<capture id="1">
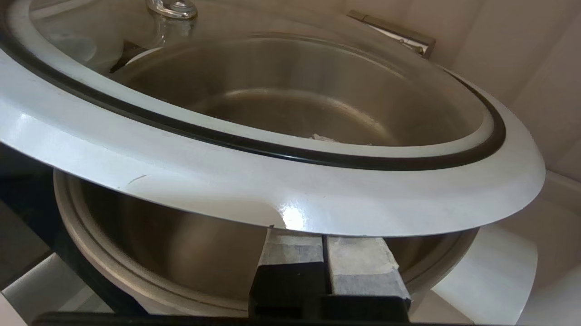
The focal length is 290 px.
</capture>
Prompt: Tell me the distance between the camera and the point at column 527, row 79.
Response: The depth is 306 mm.

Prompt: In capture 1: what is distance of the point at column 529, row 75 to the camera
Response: The depth is 304 mm.

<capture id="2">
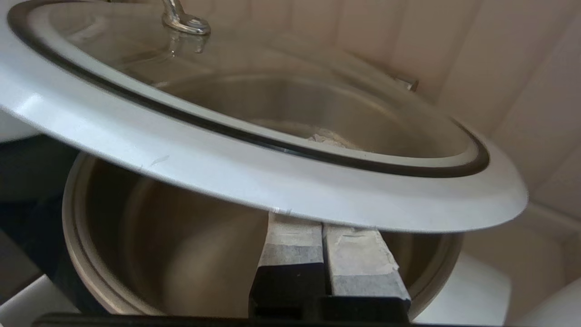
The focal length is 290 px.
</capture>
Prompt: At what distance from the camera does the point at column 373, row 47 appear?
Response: The depth is 377 mm.

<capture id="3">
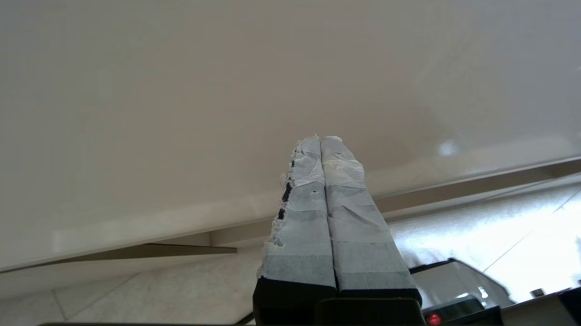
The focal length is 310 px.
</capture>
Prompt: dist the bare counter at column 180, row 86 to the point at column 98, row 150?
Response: Approximately 65 mm.

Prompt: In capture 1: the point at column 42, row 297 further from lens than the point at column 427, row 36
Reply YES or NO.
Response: NO

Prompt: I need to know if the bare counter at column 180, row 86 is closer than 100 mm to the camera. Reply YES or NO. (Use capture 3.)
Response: NO

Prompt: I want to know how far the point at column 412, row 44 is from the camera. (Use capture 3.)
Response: I'd estimate 219 mm.

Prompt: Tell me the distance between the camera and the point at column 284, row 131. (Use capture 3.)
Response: The depth is 200 mm.

